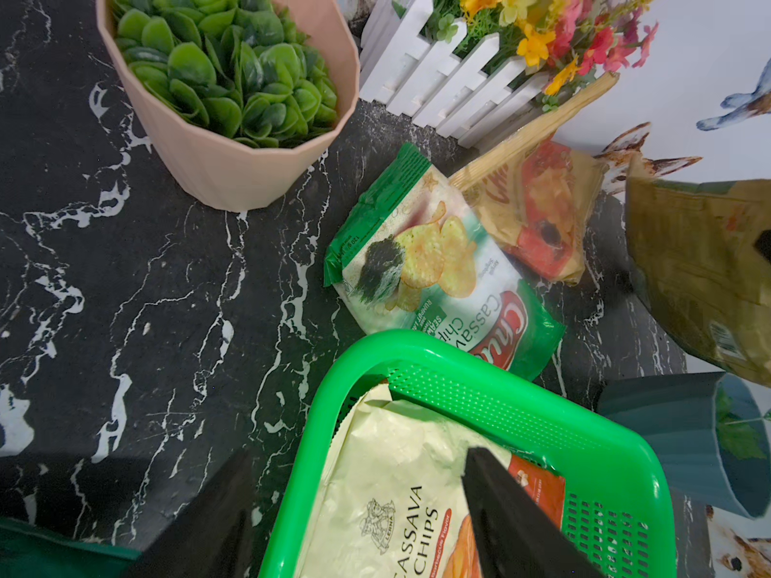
Is the gripper going to be short of the green basket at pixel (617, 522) even after moving 12 in in the direction it points?
no

My fingers vs the green basket: how far apart, left to right in inches? Positive means right.
10.0

